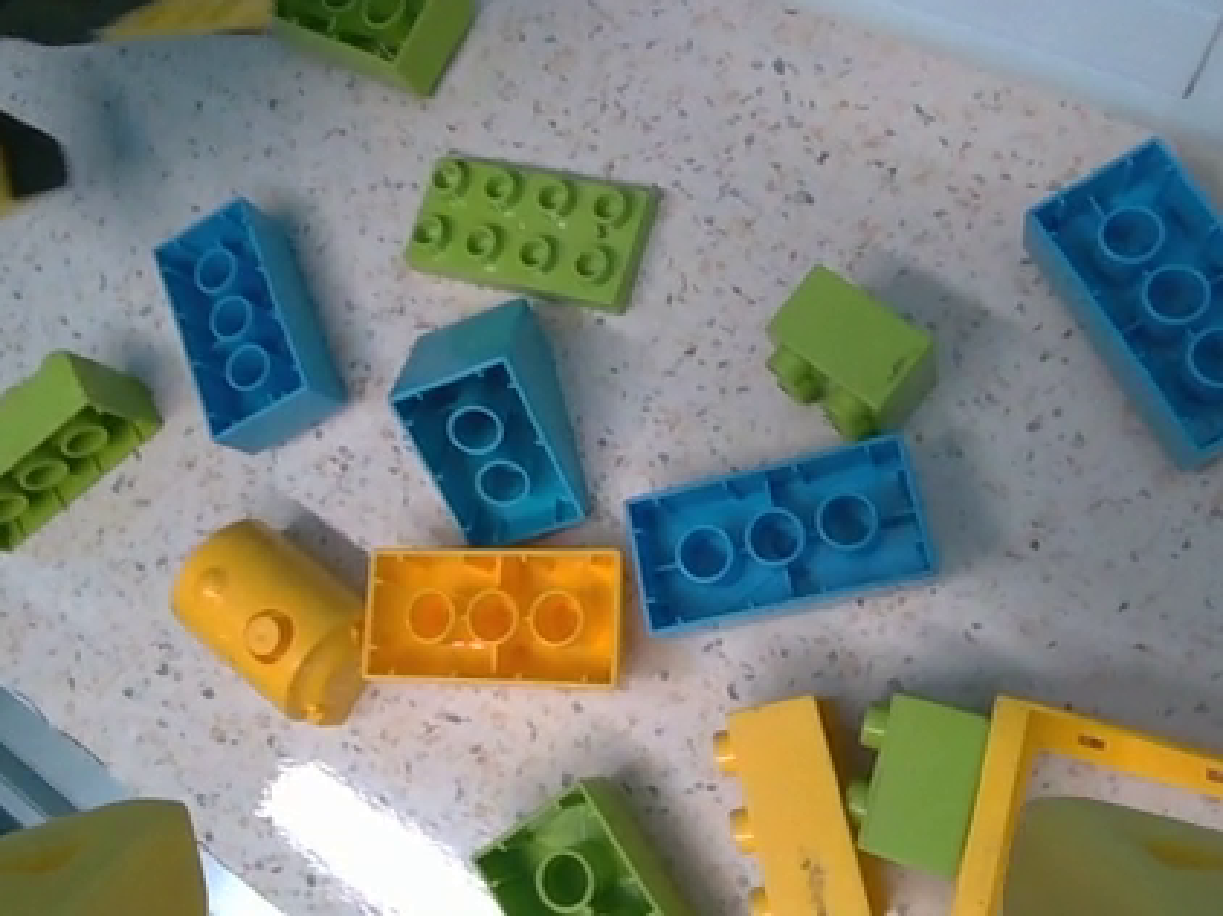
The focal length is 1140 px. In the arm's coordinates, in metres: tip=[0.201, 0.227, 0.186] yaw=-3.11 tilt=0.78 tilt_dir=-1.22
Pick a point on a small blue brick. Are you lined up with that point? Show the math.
Small blue brick: pixel (1201, 337)
Spot straight below the gripper: (819, 793)
Error right in the picture ≈ 0.082 m
Error up in the picture ≈ 0.088 m
Picture right, in the arm's axes = (cos(yaw), sin(yaw)) = (cos(-3.11), sin(-3.11)) = (-1.000, -0.032)
Picture up, in the arm's axes = (-sin(yaw), cos(yaw)) = (0.032, -1.000)
Move = error right × picture right + error up × picture up = 0.082 × (-1.000, -0.032) + 0.088 × (0.032, -1.000) = (-0.079, -0.091) m
Target = tip + move = (0.201, 0.227) + (-0.079, -0.091) = (0.122, 0.136) m
Distance to move = √((-0.079)² + (-0.091)²) = 0.121 m
Lined up (within 0.02 m)? 0.121 ≥ 0.02, so no
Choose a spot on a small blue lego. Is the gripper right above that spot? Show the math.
Small blue lego: pixel (268, 378)
Spot straight below the gripper: (819, 793)
Error right in the picture ≈ -0.139 m
Error up in the picture ≈ 0.105 m
Picture right, in the arm's axes = (cos(yaw), sin(yaw)) = (cos(-3.11), sin(-3.11)) = (-1.000, -0.032)
Picture up, in the arm's axes = (-sin(yaw), cos(yaw)) = (0.032, -1.000)
Move = error right × picture right + error up × picture up = -0.139 × (-1.000, -0.032) + 0.105 × (0.032, -1.000) = (0.142, -0.101) m
Target = tip + move = (0.201, 0.227) + (0.142, -0.101) = (0.343, 0.126) m
Distance to move = √(0.142² + (-0.101)²) = 0.174 m
Lined up (within 0.02 m)? 0.174 ≥ 0.02, so no
